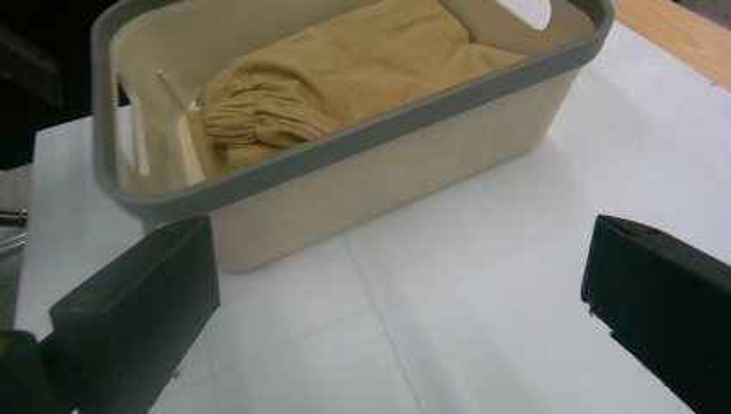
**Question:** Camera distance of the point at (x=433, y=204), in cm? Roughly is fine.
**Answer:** 24 centimeters

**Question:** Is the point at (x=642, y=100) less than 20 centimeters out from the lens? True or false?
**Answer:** false

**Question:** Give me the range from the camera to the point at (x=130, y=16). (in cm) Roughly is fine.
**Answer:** 24 centimeters

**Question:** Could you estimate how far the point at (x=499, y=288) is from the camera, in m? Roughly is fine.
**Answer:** 0.20 meters

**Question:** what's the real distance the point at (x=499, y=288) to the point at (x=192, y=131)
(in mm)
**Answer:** 236 millimeters

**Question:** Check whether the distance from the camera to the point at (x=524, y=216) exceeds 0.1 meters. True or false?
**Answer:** true

